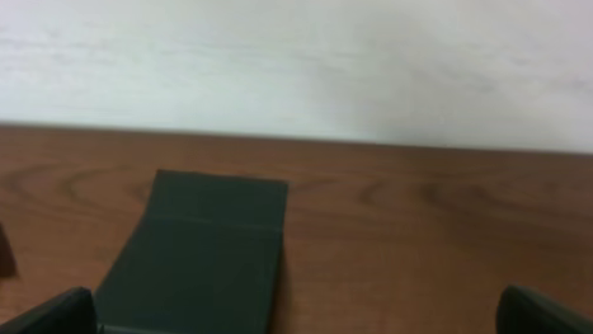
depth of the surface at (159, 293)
Approximately 47.9 cm.
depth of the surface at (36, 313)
Approximately 8.0 cm.
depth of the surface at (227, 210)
Approximately 59.4 cm.
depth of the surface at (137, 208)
Approximately 59.9 cm.
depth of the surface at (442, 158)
Approximately 64.4 cm.
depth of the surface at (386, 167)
Approximately 63.6 cm.
